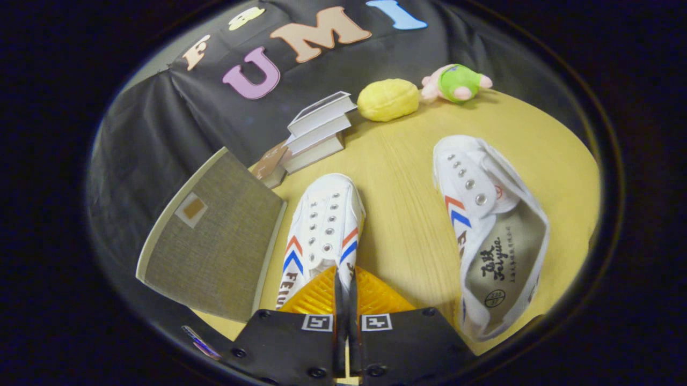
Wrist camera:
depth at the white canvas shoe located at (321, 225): 17.9 centimeters.
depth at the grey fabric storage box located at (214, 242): 17.8 centimeters.
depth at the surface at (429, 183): 21.1 centimeters.
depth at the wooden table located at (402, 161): 26.9 centimeters.
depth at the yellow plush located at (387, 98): 33.9 centimeters.
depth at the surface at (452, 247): 14.1 centimeters.
